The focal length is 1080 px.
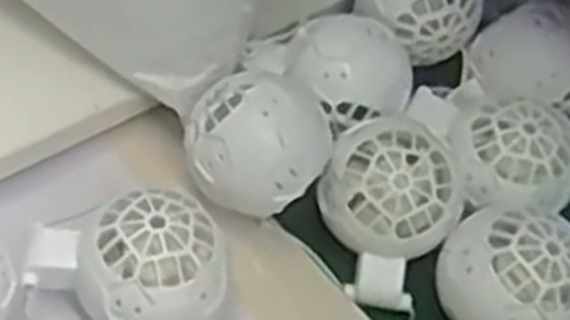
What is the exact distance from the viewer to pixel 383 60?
504mm

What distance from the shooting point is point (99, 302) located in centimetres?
41.9

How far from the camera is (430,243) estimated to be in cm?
47.9

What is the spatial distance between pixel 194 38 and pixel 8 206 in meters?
0.113

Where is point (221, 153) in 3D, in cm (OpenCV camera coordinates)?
(-2.7, -0.3, 45.7)

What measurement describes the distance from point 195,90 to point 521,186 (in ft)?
0.498

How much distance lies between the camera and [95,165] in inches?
19.52

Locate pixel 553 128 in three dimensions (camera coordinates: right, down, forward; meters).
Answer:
(0.119, -0.014, 0.497)

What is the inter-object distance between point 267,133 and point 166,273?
0.252ft

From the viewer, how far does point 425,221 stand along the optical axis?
47.0 centimetres

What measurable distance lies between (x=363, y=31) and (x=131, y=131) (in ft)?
0.391

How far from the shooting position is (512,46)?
1.756ft

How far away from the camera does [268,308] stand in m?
0.471

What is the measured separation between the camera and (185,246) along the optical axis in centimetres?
42.0

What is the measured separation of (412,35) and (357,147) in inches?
3.27

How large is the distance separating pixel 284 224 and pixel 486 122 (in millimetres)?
102

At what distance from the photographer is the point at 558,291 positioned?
455 mm

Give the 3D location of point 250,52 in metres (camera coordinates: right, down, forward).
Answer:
(-0.016, -0.051, 0.515)
